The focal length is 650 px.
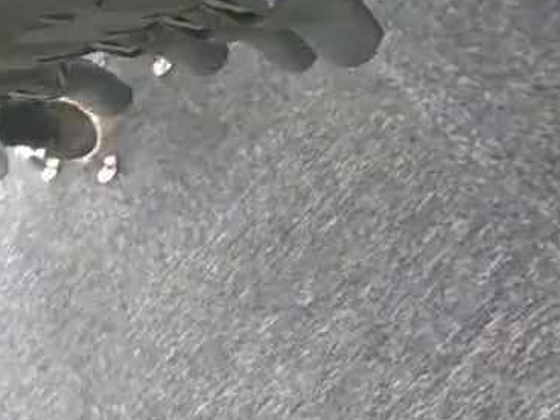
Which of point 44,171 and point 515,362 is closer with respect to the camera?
point 515,362

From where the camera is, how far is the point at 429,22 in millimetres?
782

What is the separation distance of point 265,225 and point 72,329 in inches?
15.63

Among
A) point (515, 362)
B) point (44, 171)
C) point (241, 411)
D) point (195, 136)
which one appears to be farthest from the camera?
point (44, 171)

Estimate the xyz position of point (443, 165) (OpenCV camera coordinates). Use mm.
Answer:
(165, -45, 694)

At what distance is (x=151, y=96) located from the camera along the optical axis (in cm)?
109.7

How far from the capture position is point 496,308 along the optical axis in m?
0.604

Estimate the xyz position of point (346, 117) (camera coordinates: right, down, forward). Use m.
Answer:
(0.076, -0.110, 0.806)

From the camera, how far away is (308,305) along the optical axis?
2.412ft

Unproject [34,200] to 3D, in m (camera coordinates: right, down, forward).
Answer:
(-0.480, -0.019, 1.231)

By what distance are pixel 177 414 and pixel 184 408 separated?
1.4cm

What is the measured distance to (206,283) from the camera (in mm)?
850

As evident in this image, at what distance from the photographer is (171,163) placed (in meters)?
0.992

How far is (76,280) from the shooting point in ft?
3.411

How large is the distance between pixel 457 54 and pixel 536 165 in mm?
172

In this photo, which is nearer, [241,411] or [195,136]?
[241,411]

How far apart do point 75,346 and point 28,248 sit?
28.8 cm

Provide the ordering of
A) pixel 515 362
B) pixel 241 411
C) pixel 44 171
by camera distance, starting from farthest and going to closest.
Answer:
pixel 44 171 → pixel 241 411 → pixel 515 362

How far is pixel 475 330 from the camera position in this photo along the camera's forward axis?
607 millimetres

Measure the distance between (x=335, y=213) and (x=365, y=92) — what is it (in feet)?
0.509

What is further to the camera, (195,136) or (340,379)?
(195,136)

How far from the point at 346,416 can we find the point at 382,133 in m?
0.316

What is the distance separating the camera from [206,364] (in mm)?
799
